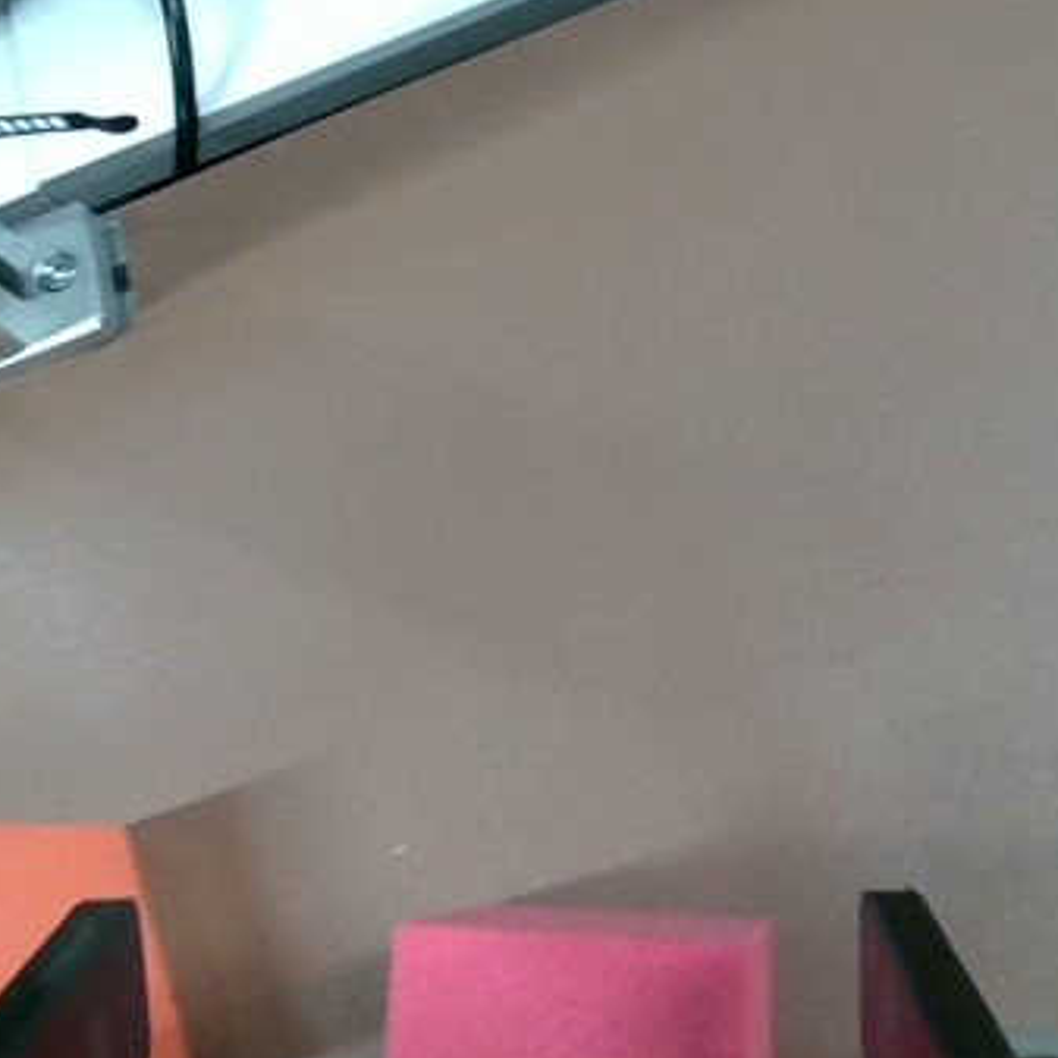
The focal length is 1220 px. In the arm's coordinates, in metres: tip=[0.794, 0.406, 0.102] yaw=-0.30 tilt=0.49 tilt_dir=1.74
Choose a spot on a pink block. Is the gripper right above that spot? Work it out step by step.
Pink block: at (582, 1056)
Spot straight below the gripper: (622, 899)
Offset right in the picture ~ 0.001 m
Offset up in the picture ~ -0.023 m
Picture right, in the arm's axes = (cos(yaw), sin(yaw)) = (cos(-0.30), sin(-0.30)) = (0.955, -0.296)
Picture up, in the arm's axes = (-sin(yaw), cos(yaw)) = (0.296, 0.955)
Move = offset right * picture right + offset up * picture up = 0.001 * (0.955, -0.296) + (-0.023) * (0.296, 0.955) = (-0.006, -0.022) m
New position = tip + move = (0.794, 0.406) + (-0.006, -0.022) = (0.788, 0.384) m
Distance to move = sqrt((-0.006)**2 + (-0.022)**2) = 0.023 m
Lined up (within 0.02 m)? 0.023 >= 0.02, so no
